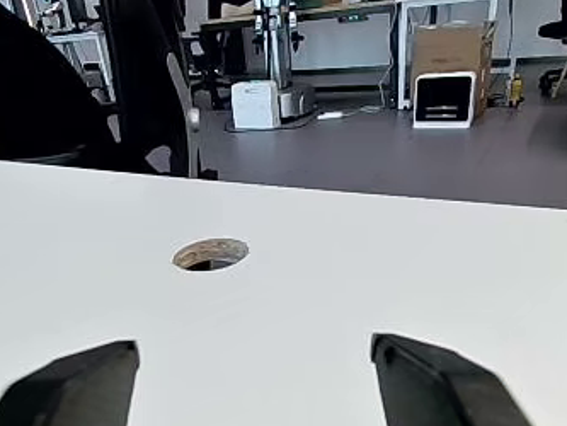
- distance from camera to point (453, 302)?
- It's 268 mm away.
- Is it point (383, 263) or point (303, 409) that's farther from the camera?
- Point (383, 263) is further away.
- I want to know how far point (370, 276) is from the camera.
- 297 mm.
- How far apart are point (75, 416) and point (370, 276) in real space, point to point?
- That's roughly 241 mm.
